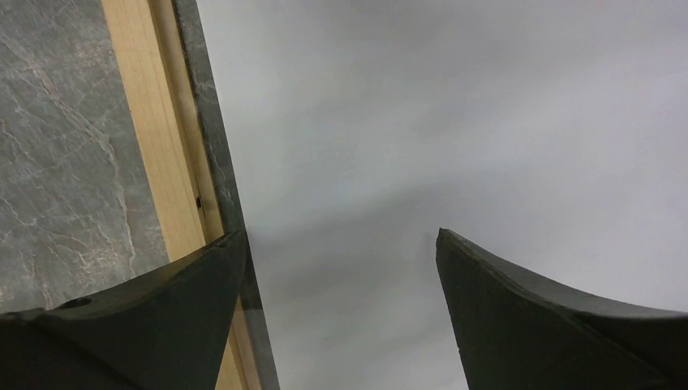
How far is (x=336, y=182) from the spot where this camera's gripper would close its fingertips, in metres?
0.03

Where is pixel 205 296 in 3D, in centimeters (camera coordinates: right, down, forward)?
(-4.2, 3.1, 10.7)

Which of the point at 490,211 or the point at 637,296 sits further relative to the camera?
the point at 637,296

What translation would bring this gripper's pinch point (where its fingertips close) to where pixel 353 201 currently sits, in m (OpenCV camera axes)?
(0.006, -0.015, 0.015)

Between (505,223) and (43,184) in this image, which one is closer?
(43,184)

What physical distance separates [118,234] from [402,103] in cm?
13.6

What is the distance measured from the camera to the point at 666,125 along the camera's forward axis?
0.20m

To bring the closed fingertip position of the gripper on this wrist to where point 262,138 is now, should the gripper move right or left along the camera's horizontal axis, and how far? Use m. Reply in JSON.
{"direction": "left", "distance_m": 0.033}

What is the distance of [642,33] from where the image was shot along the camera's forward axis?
184 mm

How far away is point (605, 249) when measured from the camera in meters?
0.20

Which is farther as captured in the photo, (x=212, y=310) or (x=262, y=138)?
(x=262, y=138)

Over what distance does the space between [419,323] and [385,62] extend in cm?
13.1

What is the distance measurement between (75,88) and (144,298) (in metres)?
0.11

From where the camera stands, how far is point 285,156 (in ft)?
0.51

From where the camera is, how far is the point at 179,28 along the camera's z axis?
0.14m

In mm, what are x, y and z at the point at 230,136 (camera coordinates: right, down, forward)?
(-48, -26, 149)

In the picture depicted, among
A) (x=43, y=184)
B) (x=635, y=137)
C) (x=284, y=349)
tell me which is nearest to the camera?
(x=43, y=184)

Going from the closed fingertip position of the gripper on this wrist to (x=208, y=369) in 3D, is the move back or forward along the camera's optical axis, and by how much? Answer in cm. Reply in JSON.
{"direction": "back", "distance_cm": 4.0}

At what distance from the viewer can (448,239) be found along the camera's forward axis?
13.3cm

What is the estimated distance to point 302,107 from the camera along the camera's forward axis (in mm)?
153

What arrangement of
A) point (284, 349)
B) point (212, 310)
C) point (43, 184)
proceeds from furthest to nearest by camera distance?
point (284, 349), point (43, 184), point (212, 310)

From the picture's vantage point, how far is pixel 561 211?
19.0 cm

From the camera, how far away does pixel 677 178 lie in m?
0.20

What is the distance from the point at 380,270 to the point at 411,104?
81 millimetres

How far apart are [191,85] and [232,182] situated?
43 mm

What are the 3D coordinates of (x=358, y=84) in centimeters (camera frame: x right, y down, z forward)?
(0.7, -5.0, 15.7)

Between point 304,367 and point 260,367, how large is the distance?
0.02 metres
